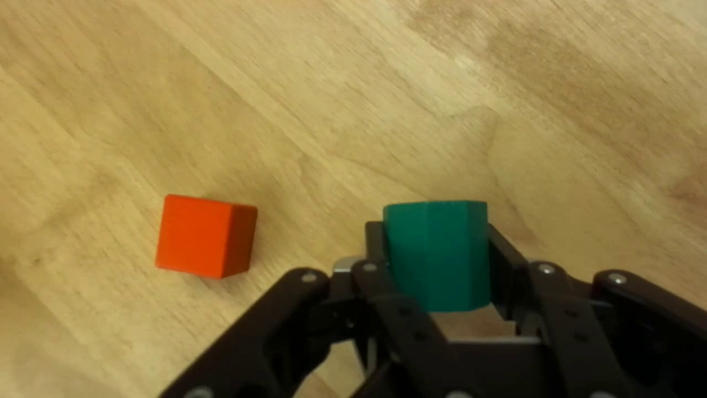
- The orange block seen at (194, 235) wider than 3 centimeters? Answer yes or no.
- yes
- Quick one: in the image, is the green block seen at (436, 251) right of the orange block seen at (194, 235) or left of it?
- right
